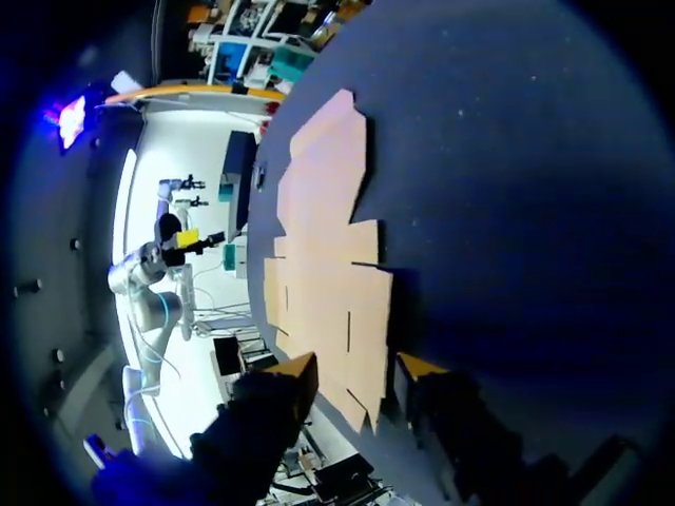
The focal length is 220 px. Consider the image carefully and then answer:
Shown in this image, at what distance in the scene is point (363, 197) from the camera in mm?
195

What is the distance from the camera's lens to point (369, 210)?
7.41 inches

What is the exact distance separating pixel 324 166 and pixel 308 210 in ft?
0.215

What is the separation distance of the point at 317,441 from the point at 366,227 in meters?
3.153

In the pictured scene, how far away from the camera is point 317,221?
0.876ft

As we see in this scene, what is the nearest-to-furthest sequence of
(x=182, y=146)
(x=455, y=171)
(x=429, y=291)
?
(x=455, y=171) < (x=429, y=291) < (x=182, y=146)

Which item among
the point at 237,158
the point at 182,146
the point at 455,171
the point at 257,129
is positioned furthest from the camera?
the point at 257,129

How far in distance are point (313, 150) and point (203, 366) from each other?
3450 millimetres

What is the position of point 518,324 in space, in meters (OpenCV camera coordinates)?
(0.087, 0.028, 0.090)

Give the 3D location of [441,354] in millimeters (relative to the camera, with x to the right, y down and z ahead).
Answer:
(59, 56, 131)

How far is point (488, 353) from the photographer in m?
0.104

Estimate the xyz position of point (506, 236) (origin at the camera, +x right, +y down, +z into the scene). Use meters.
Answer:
(0.081, -0.018, 0.096)

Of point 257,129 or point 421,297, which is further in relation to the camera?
point 257,129

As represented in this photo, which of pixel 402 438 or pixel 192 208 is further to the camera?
pixel 192 208

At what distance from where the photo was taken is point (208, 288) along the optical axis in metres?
2.593

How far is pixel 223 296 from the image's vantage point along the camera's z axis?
2.719 metres

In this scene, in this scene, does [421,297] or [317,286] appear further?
[317,286]

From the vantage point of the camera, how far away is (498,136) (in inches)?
3.53

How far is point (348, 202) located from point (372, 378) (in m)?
0.168

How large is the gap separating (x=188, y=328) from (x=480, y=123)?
6.249ft

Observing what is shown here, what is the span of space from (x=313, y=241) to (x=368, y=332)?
142 millimetres

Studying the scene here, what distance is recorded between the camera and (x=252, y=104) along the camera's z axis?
2.453 metres

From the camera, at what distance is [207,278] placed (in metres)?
2.583
